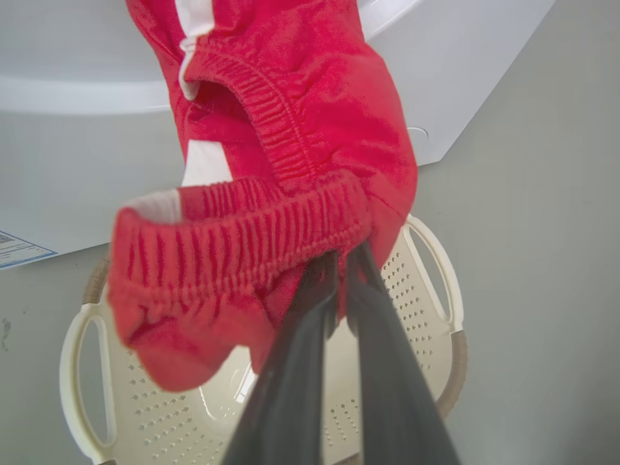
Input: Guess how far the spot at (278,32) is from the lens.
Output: around 144 millimeters
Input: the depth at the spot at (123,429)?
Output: around 266 millimeters
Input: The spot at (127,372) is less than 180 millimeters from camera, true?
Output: no
